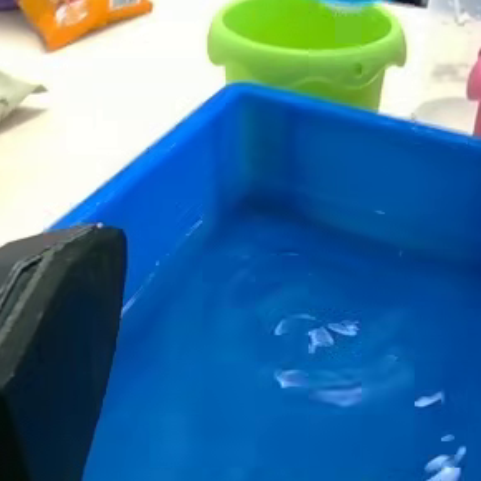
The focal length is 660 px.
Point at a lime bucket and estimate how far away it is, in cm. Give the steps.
Pixel: (335, 58)
Edge pixels: (212, 27), (402, 63)
Size in the image = sqrt((402 - 212)**2 + (63 - 27)**2) = 193 px
Actual size ~ 11.7 cm
Distance from the camera = focal length * actual size / size in the image = 660 * 11.7 / 193 = 40.0 cm
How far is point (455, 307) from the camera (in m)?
0.322
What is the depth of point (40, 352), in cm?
6.3
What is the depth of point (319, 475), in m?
0.243
